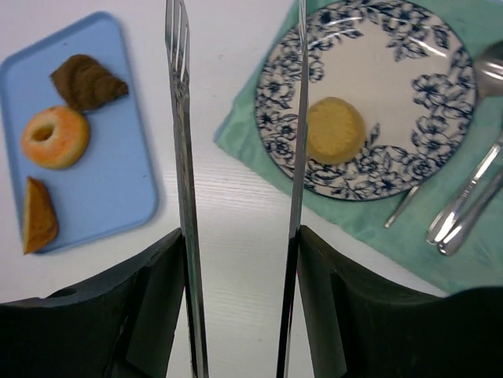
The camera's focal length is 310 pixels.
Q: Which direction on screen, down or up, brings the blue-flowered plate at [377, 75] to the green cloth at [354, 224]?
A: Down.
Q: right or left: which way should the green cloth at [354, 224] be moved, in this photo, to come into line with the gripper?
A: Left.
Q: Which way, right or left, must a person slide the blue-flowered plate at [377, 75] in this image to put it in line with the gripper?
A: Left.
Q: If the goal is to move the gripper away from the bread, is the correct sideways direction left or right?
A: Left.
